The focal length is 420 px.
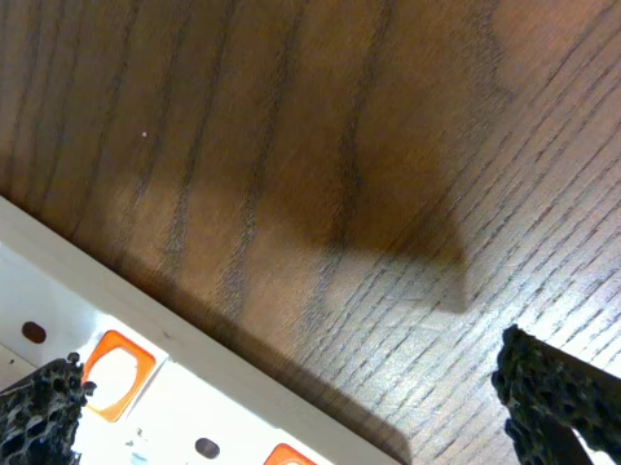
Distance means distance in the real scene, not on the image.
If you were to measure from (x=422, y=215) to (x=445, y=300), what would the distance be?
25 millimetres

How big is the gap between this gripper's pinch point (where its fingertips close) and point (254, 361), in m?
0.035

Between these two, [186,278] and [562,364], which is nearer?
[562,364]

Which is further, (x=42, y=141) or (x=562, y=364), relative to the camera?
(x=42, y=141)

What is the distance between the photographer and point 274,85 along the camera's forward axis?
0.104m

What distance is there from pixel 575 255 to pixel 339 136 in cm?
6.5

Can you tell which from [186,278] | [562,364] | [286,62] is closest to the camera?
[562,364]

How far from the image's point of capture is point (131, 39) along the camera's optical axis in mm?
104

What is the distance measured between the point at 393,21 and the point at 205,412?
108 millimetres

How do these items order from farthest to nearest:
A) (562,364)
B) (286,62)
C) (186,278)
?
(186,278) > (286,62) > (562,364)

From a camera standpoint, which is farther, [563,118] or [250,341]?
[250,341]

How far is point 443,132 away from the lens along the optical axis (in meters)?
0.104

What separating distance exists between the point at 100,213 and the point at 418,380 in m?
0.105

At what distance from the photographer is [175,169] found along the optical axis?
11.3 centimetres

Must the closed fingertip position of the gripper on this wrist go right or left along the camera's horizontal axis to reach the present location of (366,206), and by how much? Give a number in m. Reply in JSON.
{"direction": "right", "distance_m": 0.023}

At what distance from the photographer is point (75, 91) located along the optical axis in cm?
10.9

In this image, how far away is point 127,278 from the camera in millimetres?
124

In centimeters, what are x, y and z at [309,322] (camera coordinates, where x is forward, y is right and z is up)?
(12.3, 0.0, -2.6)

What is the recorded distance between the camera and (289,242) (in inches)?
4.58

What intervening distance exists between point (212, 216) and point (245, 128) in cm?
2.6

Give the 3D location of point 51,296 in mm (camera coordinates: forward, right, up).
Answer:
(105, -69, -17)

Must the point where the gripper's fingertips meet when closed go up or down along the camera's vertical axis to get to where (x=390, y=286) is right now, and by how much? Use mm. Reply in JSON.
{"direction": "up", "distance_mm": 20}

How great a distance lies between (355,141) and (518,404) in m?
0.068

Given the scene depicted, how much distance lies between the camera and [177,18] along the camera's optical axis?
0.102 meters

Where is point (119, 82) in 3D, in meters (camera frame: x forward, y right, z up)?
(0.108, -0.051, 0.040)

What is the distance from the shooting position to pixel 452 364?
0.400 feet

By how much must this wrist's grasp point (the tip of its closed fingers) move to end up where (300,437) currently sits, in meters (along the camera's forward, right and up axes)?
(0.020, 0.006, -0.021)
